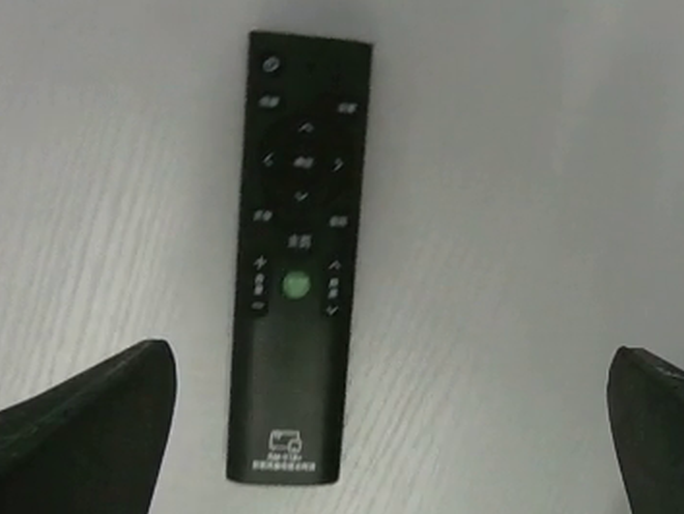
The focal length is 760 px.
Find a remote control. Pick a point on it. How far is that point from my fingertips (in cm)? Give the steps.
Where the fingertips would meet: at (388, 364), depth ≈ 14.9 cm
Remote control: at (306, 91), depth ≈ 23.8 cm
Ahead = object depth − fingertip depth = 23.8 − 14.9 = 8.9 cm
Right of the fingertips ≈ -2.8 cm
Down from the fingertips ≈ -7.4 cm
Straight-line distance = √(ahead² + right² + down²) = √(8.9² + (-2.8)² + (-7.4)²) = 11.9 cm
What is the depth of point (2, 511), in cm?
8.5
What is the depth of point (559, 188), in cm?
27.3
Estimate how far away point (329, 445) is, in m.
0.262
